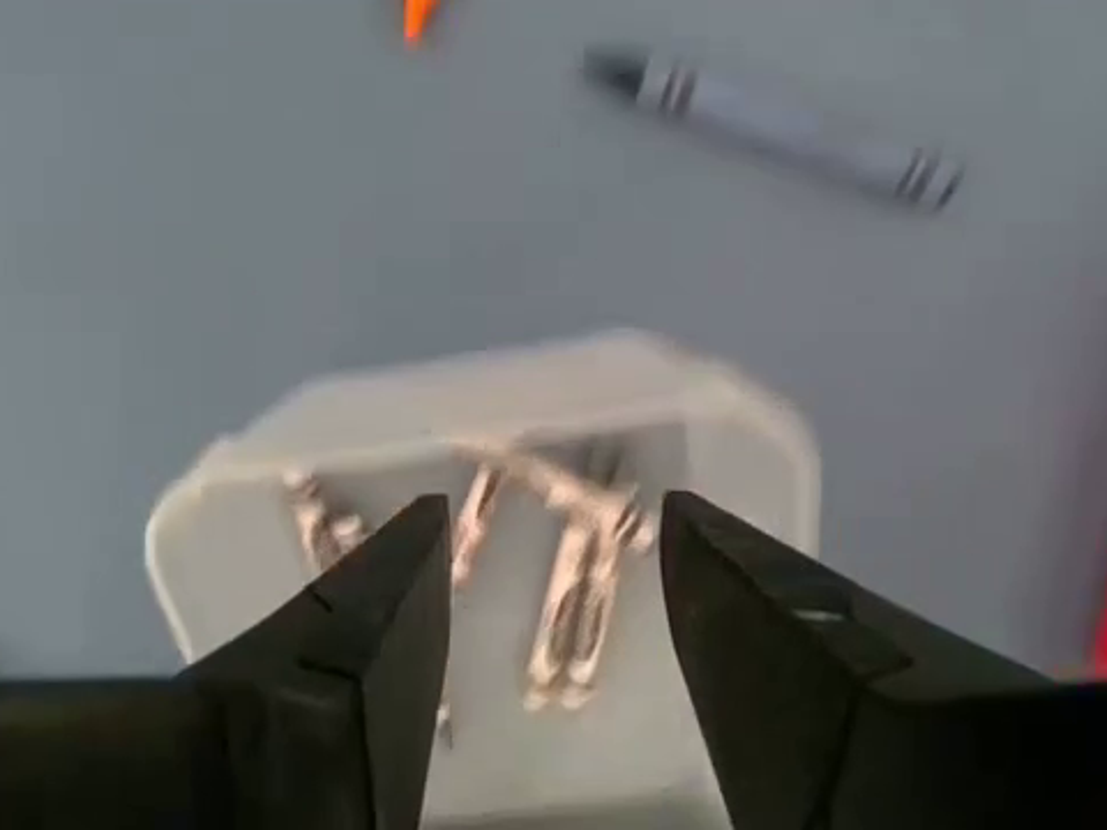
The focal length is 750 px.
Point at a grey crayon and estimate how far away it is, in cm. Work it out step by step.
Location: (909, 174)
Opposite edges: (586, 61), (954, 190)
Size in the image = sqrt((954 - 586)^2 + (190 - 61)^2) = 390 px
Physical size: about 9.3 cm
Distance = focal length * physical size / size in the image = 750 * 9.3 / 390 = 17.9 cm
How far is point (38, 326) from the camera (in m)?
0.193
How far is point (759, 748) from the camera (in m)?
0.077
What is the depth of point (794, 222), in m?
0.183
